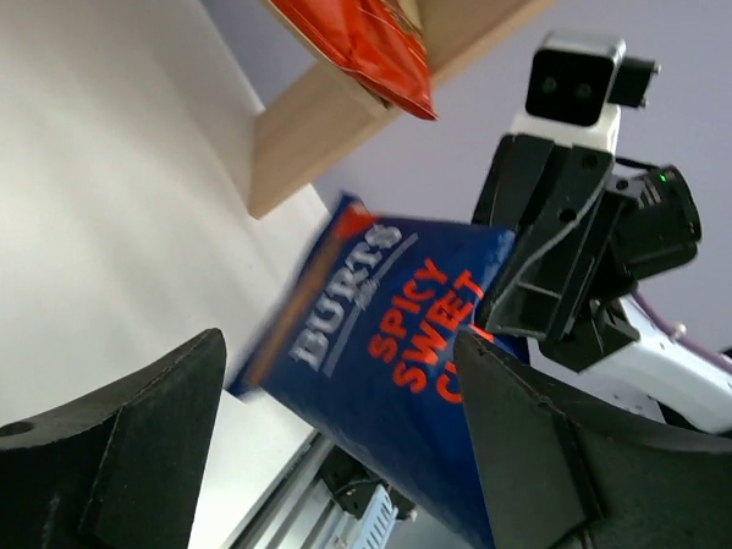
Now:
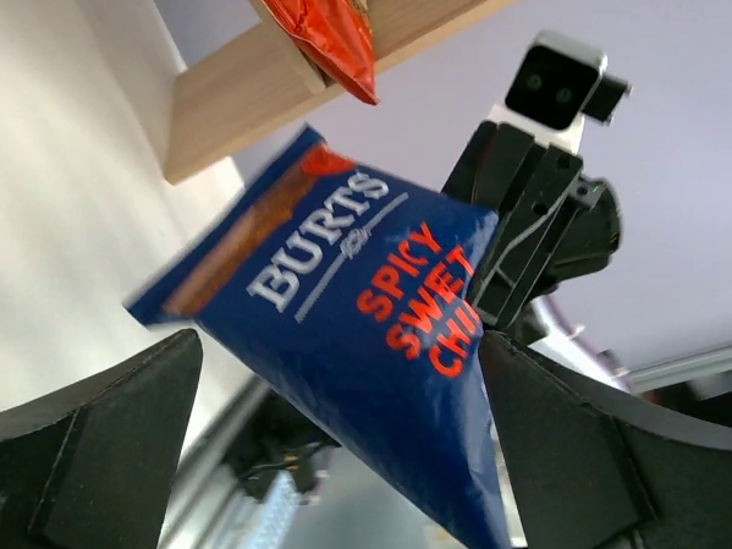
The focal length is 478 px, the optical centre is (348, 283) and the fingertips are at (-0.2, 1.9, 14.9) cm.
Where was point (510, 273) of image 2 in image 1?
[548, 285]
